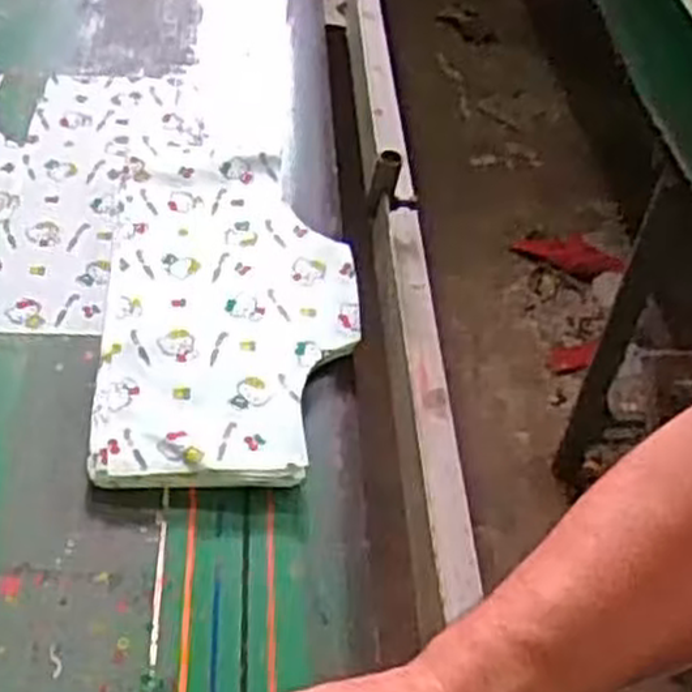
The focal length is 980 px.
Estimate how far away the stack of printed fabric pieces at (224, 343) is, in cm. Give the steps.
Opposite edges: (235, 159), (235, 486)
Physical span ≈ 22.9 cm
Span in pixels = 486 - 159 = 327 px
Distance from the camera = focal length × physical span / span in pixels = 980 × 22.9 / 327 = 68.6 cm
